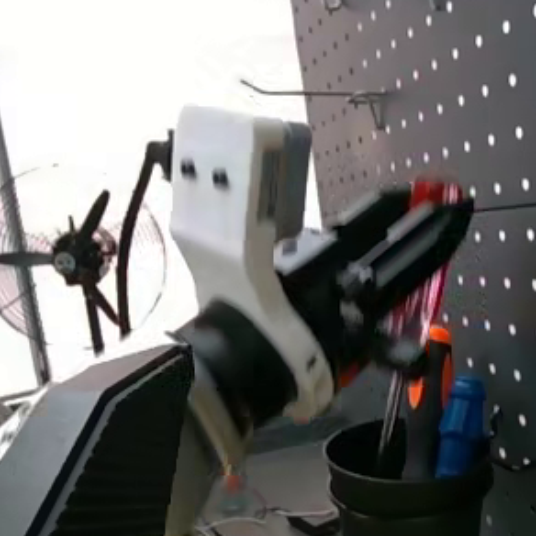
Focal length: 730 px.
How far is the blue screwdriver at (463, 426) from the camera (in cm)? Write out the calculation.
True size ≈ 2.2 cm
Edges: (439, 424), (485, 428)
Apparent size = √((485 − 439)² + (428 − 424)²) = 46 px
Distance = focal length × true size / apparent size = 730 × 2.2 / 46 = 34.9 cm
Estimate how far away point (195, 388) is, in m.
0.228
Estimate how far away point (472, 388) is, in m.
0.347
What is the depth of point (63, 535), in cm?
6.6
